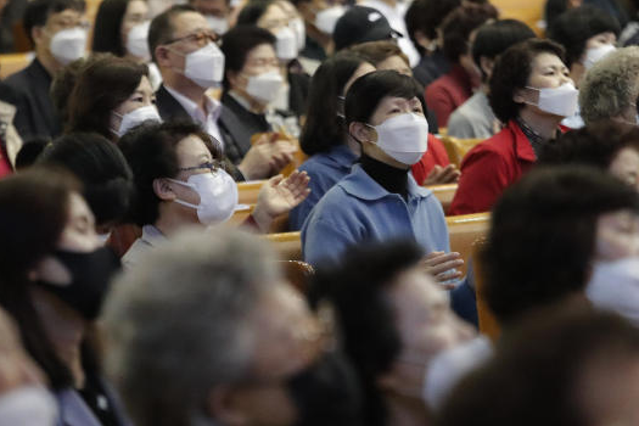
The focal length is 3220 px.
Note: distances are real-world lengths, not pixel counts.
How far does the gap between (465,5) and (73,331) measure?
8864mm

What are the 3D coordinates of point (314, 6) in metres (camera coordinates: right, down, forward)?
(-0.02, -1.00, 15.59)

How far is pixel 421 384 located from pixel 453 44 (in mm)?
8983

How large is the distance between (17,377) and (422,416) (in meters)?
0.89

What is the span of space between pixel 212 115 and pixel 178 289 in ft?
25.4

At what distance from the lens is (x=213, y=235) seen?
165 inches

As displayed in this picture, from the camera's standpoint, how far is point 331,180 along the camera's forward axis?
9.27 m

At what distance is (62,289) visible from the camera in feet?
16.9

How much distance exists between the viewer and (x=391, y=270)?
4620 millimetres

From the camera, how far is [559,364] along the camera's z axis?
3.48m

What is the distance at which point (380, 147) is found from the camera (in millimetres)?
8483

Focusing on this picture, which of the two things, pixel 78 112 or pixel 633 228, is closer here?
pixel 633 228

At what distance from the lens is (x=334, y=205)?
8.11 meters

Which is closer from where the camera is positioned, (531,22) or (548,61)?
(548,61)

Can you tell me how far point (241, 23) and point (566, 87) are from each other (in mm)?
3954

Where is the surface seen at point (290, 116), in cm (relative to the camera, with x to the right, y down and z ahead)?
(-12, -39, 1285)

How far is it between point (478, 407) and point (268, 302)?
2.04 feet

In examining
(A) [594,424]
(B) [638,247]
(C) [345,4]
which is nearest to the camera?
(A) [594,424]

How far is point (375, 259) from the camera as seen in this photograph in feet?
15.3

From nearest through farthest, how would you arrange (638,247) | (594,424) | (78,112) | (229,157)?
(594,424) → (638,247) → (78,112) → (229,157)

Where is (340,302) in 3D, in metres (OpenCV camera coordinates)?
(0.03, 0.13, 4.64)

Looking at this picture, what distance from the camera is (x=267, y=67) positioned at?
12124 millimetres

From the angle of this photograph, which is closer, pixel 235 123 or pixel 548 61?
pixel 548 61
